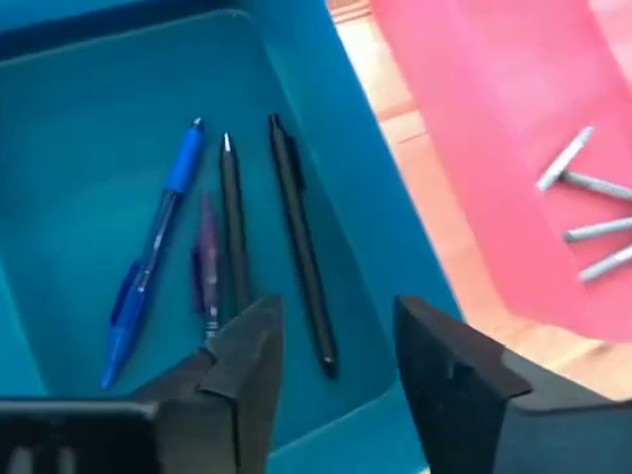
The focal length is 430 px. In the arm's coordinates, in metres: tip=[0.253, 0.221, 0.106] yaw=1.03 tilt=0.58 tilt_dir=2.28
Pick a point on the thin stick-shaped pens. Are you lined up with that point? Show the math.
Thin stick-shaped pens: pixel (233, 216)
Where the gripper would land: (281, 322)
Gap right in the picture ≈ -0.028 m
Gap up in the picture ≈ 0.056 m
Picture right, in the arm's axes = (cos(yaw), sin(yaw)) = (cos(1.03), sin(1.03)) = (0.515, 0.857)
Picture up, in the arm's axes = (-sin(yaw), cos(yaw)) = (-0.857, 0.515)
Move = gap right × picture right + gap up × picture up = -0.028 × (0.515, 0.857) + 0.056 × (-0.857, 0.515) = (-0.062, 0.005) m
Target = tip + move = (0.253, 0.221) + (-0.062, 0.005) = (0.191, 0.226) m
Length of the move = √((-0.062)² + 0.005²) = 0.062 m
Lined up (within 0.02 m)? 0.062 ≥ 0.02, so no
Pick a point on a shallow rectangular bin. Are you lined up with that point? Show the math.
Shallow rectangular bin: pixel (28, 198)
Where the gripper would land: (281, 322)
Gap right in the picture ≈ -0.128 m
Gap up in the picture ≈ 0.060 m
Picture right, in the arm's axes = (cos(yaw), sin(yaw)) = (cos(1.03), sin(1.03)) = (0.515, 0.857)
Picture up, in the arm's axes = (-sin(yaw), cos(yaw)) = (-0.857, 0.515)
Move = gap right × picture right + gap up × picture up = -0.128 × (0.515, 0.857) + 0.060 × (-0.857, 0.515) = (-0.117, -0.079) m
Target = tip + move = (0.253, 0.221) + (-0.117, -0.079) = (0.136, 0.142) m
Length of the move = √((-0.117)² + (-0.079)²) = 0.141 m
Lined up (within 0.02 m)? 0.141 ≥ 0.02, so no
